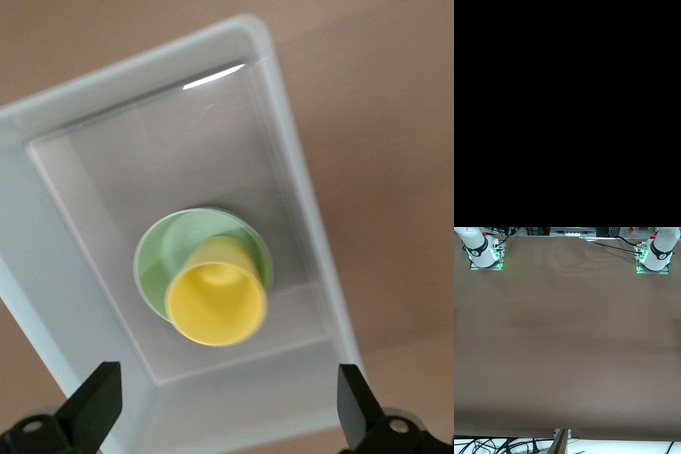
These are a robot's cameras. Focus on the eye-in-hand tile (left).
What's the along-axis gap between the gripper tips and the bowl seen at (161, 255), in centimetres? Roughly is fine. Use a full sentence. The forward distance from the fingertips along the gripper's axis to the bowl seen at (161, 255) is 20 centimetres.
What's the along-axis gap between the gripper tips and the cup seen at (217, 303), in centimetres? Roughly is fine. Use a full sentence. The forward distance from the fingertips along the gripper's axis to the cup seen at (217, 303) is 16 centimetres.
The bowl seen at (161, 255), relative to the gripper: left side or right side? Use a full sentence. To center on the bowl seen at (161, 255), the arm must translate left.
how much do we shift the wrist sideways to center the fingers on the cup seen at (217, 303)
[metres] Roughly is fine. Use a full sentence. The off-center distance of the cup seen at (217, 303) from the gripper centerline is 0.02 metres left.
